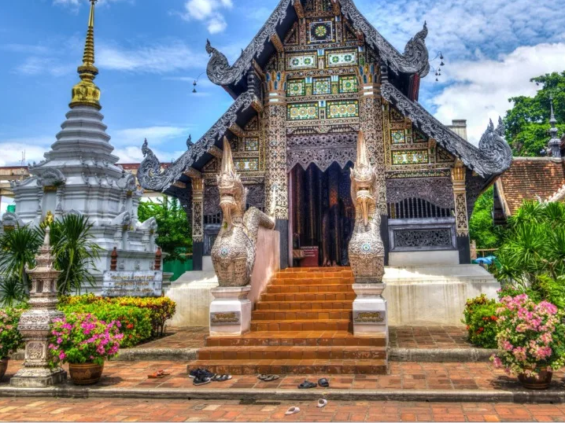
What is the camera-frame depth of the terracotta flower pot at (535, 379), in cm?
574.6
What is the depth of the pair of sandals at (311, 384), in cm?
616.8
